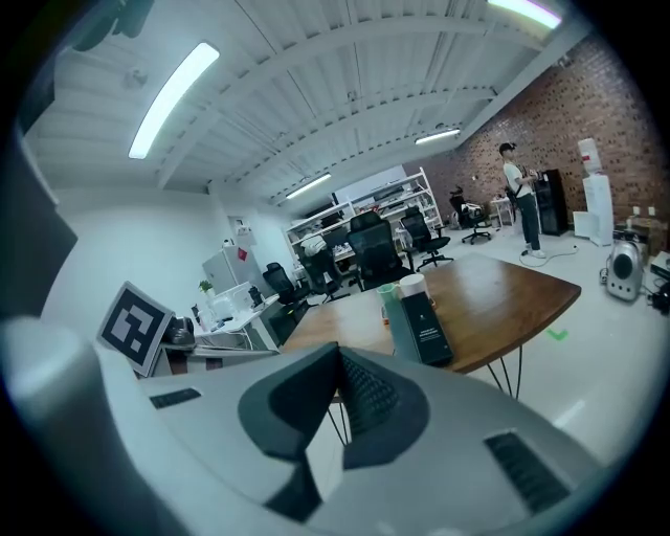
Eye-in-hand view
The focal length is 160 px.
Q1. Pixel column 267, row 218: more than 6 metres from the lens or not?
A. No B. Yes
A1. A

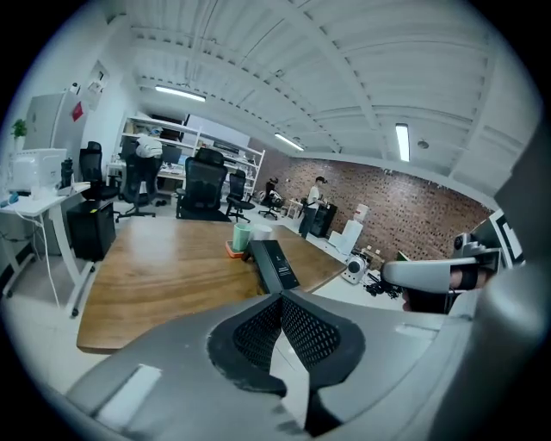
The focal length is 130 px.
Q2. Pixel column 349, row 186: more than 4 metres from the lens or not?
A. No B. Yes
A2. A

